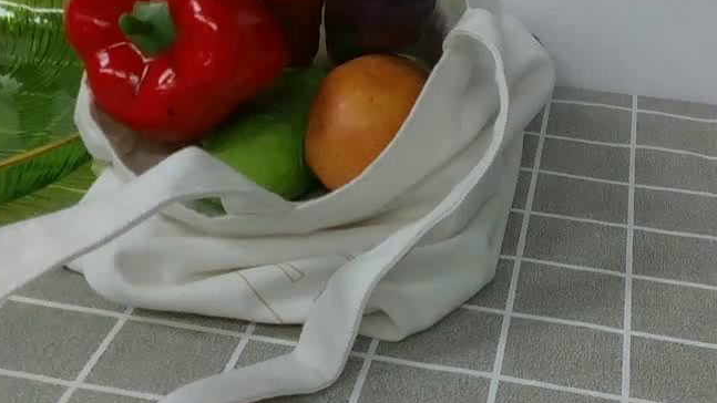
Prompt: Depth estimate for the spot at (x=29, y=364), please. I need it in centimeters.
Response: 38.3 centimeters

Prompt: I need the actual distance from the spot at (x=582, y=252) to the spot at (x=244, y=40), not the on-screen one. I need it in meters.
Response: 0.181 meters

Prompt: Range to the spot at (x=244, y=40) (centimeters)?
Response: 40.8 centimeters

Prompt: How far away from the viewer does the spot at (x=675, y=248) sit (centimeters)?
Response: 46.7 centimeters

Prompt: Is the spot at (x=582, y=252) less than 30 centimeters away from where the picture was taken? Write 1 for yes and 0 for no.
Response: 0

